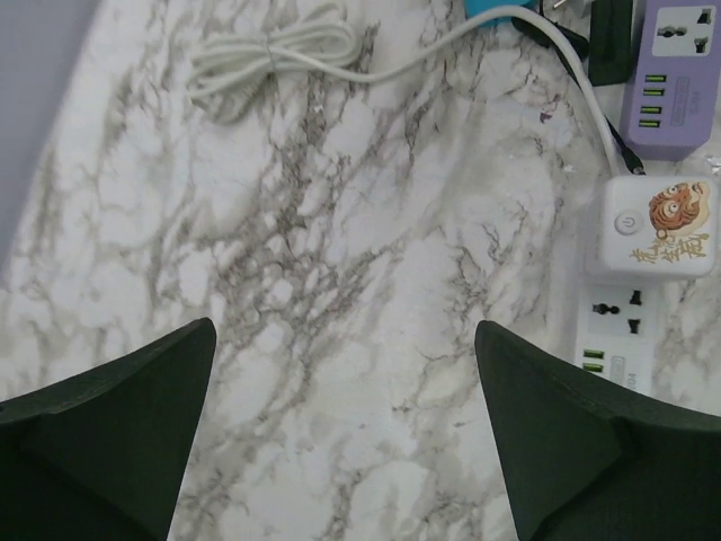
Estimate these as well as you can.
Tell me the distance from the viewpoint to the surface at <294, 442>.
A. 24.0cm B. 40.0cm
B. 40.0cm
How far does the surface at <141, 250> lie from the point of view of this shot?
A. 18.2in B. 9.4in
A. 18.2in
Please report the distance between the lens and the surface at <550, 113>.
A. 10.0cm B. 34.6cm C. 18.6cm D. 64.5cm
B. 34.6cm
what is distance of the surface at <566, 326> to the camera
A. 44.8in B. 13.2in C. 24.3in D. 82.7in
B. 13.2in
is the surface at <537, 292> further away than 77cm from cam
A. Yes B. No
B. No
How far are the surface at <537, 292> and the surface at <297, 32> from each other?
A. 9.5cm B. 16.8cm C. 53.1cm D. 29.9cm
D. 29.9cm
